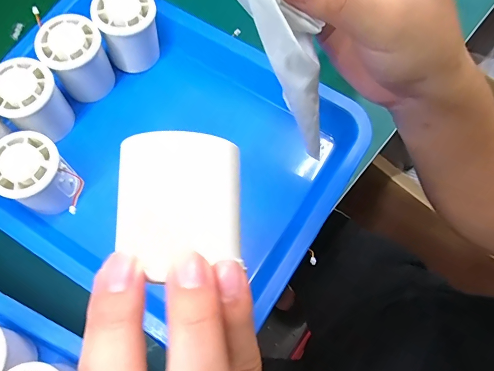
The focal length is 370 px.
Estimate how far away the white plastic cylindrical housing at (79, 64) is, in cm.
35.1
